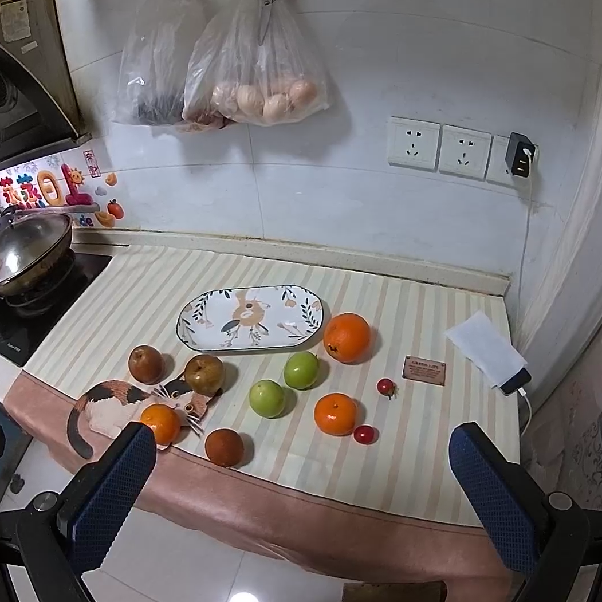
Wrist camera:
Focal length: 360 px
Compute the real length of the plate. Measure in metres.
~0.28 m

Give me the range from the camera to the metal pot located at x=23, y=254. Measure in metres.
~0.65 m

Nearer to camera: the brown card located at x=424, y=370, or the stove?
The brown card

